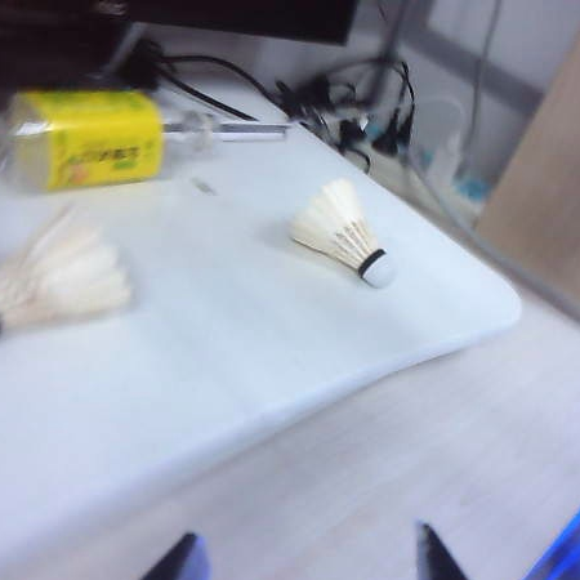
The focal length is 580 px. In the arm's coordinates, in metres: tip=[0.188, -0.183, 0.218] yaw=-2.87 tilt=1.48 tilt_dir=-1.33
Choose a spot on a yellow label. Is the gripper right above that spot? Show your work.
Yellow label: at (103, 134)
Going straight down, the gripper lands: below the image
Offset right in the image ≈ -0.158 m
Offset up in the image ≈ 0.347 m
Image right, in the arm's axes = (cos(yaw), sin(yaw)) = (cos(-2.87), sin(-2.87)) = (-0.963, -0.268)
Image up, in the arm's axes = (-sin(yaw), cos(yaw)) = (0.268, -0.963)
Move = offset right · image right + offset up · image up = -0.158 · (-0.963, -0.268) + 0.347 · (0.268, -0.963) = (0.245, -0.292) m
Goal = tip + move = (0.188, -0.183) + (0.245, -0.292) = (0.433, -0.475) m
Distance to move = √(0.245² + (-0.292)²) = 0.381 m
Lined up (within 0.02 m)? 0.381 ≥ 0.02, so no
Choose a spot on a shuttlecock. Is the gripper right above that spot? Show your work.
Shuttlecock: at (66, 276)
Going straight down, the gripper lands: below the image
Offset right in the image ≈ -0.121 m
Offset up in the image ≈ 0.200 m
Image right, in the arm's axes = (cos(yaw), sin(yaw)) = (cos(-2.87), sin(-2.87)) = (-0.963, -0.268)
Image up, in the arm's axes = (-sin(yaw), cos(yaw)) = (0.268, -0.963)
Move = offset right · image right + offset up · image up = -0.121 · (-0.963, -0.268) + 0.200 · (0.268, -0.963) = (0.170, -0.160) m
Goal = tip + move = (0.188, -0.183) + (0.170, -0.160) = (0.358, -0.343) m
Distance to move = √(0.170² + (-0.160)²) = 0.233 m
Lined up (within 0.02 m)? 0.233 ≥ 0.02, so no
